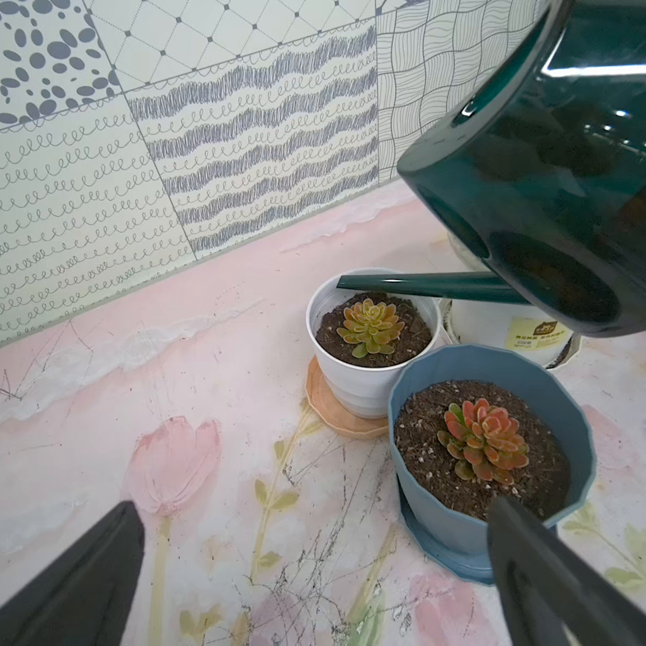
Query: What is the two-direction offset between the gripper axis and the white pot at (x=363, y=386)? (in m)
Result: 0.044 metres right and 0.117 metres down
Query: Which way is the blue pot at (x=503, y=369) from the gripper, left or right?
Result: right
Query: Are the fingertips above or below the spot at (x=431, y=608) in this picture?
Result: above
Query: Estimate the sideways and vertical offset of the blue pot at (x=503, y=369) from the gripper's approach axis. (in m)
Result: 0.158 metres right and 0.088 metres down
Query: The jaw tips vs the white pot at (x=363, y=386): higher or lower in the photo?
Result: lower
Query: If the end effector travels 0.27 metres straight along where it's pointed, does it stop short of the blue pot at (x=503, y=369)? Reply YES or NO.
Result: NO
